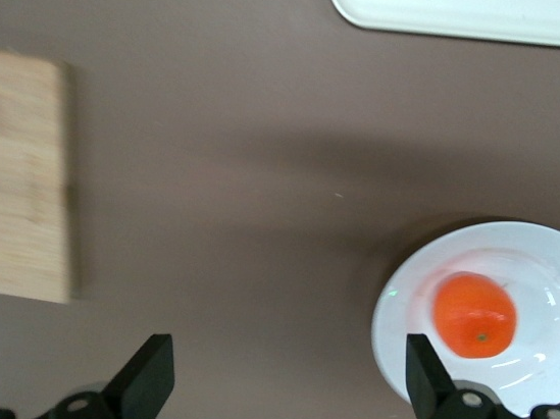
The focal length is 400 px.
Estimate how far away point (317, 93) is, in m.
0.342
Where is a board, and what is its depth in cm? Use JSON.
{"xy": [28, 214], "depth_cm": 37.2}
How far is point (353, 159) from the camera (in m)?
0.358
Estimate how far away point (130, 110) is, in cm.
35.2
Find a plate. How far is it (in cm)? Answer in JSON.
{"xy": [558, 284], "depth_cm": 37.2}
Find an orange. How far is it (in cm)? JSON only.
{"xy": [473, 311], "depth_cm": 34.8}
